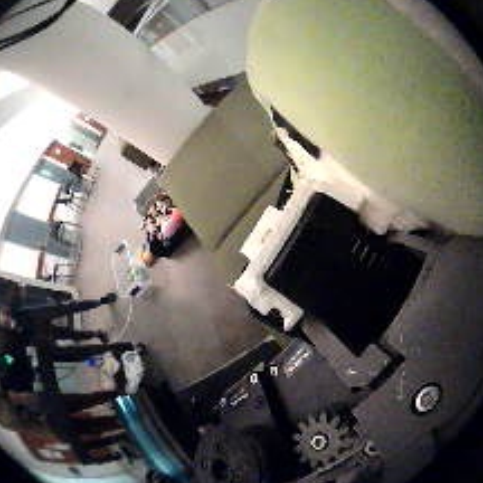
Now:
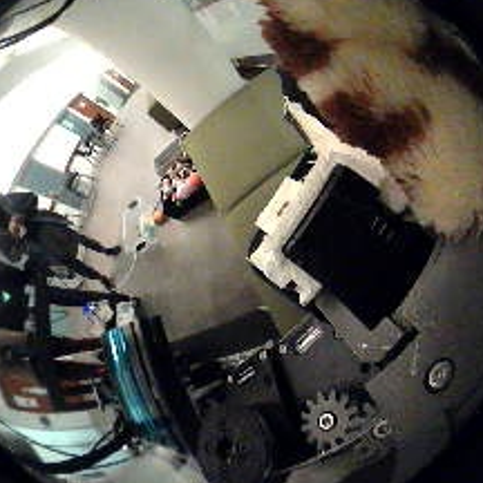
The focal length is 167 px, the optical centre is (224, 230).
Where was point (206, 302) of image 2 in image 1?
[212, 341]
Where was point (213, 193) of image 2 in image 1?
[196, 228]
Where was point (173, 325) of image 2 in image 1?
[183, 368]
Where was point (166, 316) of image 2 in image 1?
[173, 360]
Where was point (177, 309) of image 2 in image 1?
[184, 352]
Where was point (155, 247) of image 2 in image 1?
[149, 289]
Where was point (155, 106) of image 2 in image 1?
[128, 146]
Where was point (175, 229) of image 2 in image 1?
[166, 268]
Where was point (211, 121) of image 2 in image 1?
[184, 155]
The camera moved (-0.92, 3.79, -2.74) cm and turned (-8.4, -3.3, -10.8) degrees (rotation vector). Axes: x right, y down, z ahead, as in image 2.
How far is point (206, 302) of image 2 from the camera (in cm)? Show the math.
Same point in image 1: (212, 341)
Lens distortion: too large to triangulate
Depth ≈ 101.2 cm
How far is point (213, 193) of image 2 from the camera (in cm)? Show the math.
Same point in image 1: (196, 228)
Lens distortion: small
Without the rotation = (196, 228) rotated by (8.4, 3.3, 10.8) degrees = (209, 199)
Disparity in y = 199 − 193 = 6 px, too small to triangulate
Depth ≈ 60.7 cm
